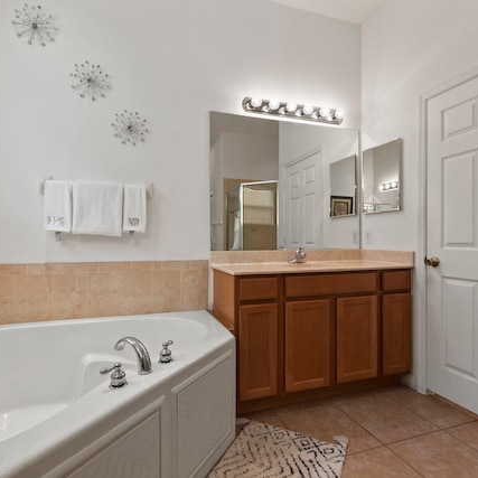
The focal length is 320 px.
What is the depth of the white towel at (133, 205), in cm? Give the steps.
Edge pixels: (135, 184), (134, 232)
Real size ≈ 31.3 cm
Apparent size = √((135 − 134)² + (232 − 184)²) = 48 px
Distance from the camera = focal length × real size / apparent size = 320 × 31.3 / 48 = 208.7 cm
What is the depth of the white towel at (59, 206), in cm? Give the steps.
Edge pixels: (58, 180), (57, 232)
Real size ≈ 31.7 cm
Apparent size = √((58 − 57)² + (232 − 180)²) = 52 px
Distance from the camera = focal length × real size / apparent size = 320 × 31.7 / 52 = 195.1 cm
